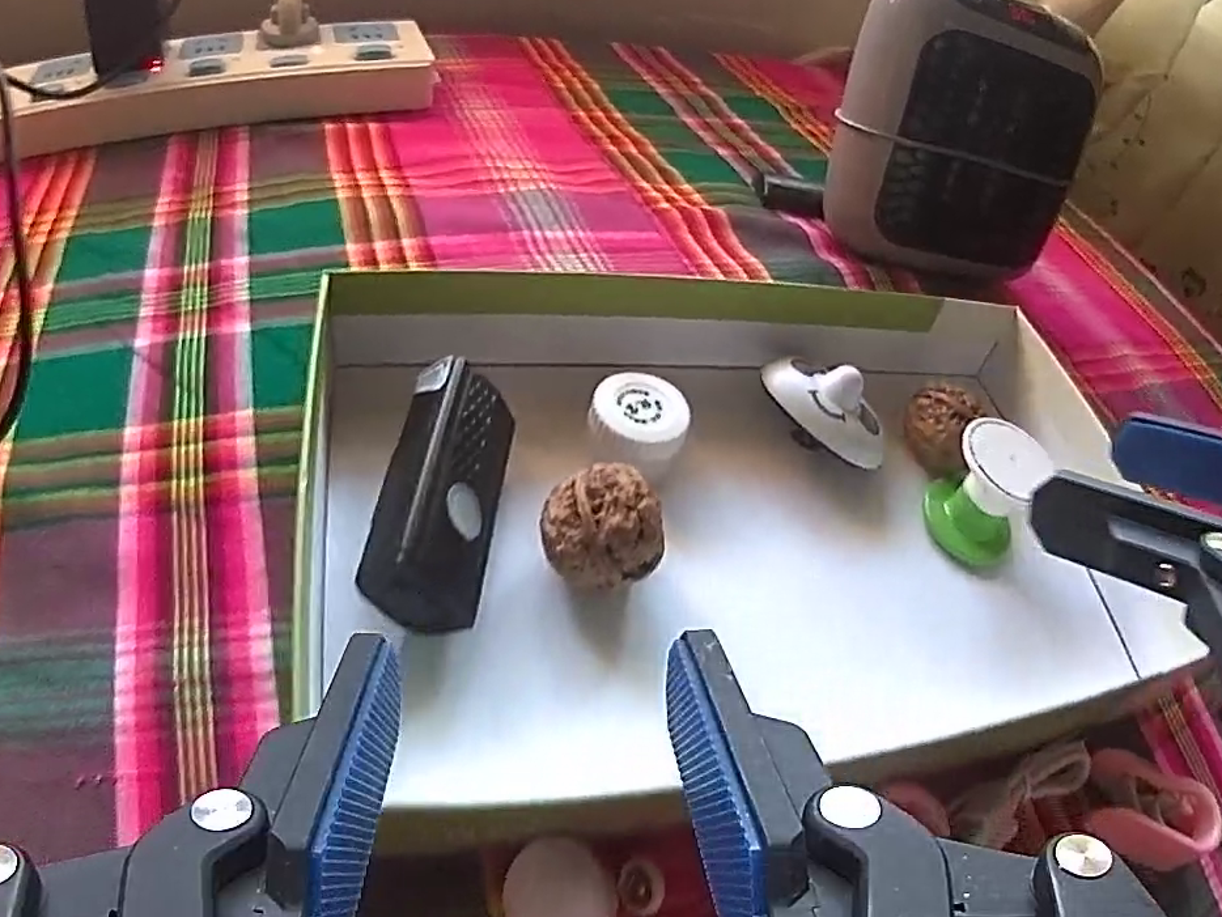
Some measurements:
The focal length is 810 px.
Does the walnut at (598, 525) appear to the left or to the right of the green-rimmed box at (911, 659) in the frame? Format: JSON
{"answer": "left"}

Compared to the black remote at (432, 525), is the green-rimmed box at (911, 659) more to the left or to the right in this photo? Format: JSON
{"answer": "right"}

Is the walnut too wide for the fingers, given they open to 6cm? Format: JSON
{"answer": false}

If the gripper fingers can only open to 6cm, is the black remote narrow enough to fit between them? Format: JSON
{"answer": true}

